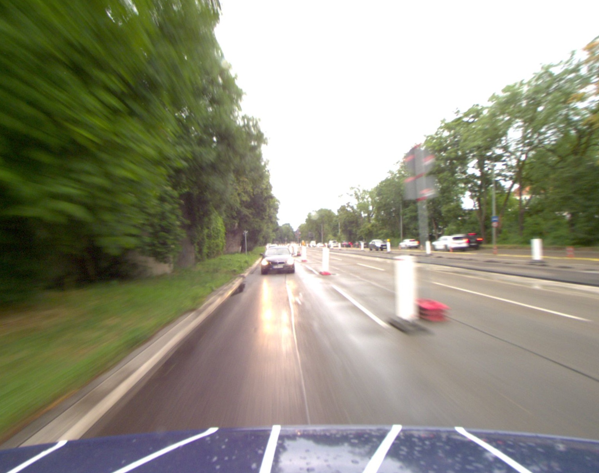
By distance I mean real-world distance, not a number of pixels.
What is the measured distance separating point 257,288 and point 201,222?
281 inches

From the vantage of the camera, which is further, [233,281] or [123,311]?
[233,281]

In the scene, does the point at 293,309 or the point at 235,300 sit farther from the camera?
the point at 235,300

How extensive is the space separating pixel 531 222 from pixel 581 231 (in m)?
8.06

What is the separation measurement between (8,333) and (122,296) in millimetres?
3251

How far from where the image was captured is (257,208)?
4421cm

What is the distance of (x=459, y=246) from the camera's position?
36693mm

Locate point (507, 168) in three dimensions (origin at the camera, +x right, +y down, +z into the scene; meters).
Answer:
(24.29, -7.99, 44.31)

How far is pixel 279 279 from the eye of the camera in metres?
15.8

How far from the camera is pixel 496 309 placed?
28.0 feet

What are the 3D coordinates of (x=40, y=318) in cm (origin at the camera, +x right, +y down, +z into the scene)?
(-477, 151, 617)

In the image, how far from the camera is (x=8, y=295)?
5233 millimetres

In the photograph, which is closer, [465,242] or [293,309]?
[293,309]

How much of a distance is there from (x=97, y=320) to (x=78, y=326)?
34 centimetres

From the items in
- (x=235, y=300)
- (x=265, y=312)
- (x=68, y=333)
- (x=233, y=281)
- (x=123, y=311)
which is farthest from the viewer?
(x=233, y=281)

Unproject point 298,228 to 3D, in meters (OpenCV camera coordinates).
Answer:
(-0.35, -0.87, 43.42)

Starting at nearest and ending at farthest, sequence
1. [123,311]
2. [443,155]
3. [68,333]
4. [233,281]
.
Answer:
[68,333], [123,311], [233,281], [443,155]

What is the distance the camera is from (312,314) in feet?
27.8

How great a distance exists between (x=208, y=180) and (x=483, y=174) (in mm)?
40030

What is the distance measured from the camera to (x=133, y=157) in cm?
442

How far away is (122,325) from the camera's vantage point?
19.9 feet

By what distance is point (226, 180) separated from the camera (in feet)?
52.9

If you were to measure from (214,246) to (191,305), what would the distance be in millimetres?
20588
